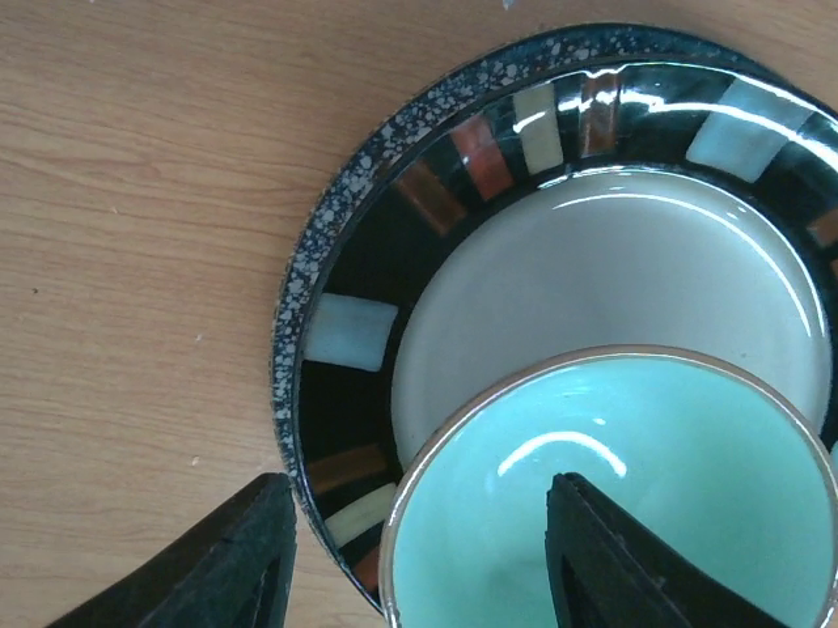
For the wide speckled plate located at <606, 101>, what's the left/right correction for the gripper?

right by 5.5cm

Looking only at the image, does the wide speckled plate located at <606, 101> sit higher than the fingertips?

yes

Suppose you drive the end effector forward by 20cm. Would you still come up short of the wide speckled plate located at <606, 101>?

no

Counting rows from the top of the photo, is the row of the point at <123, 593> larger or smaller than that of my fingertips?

larger

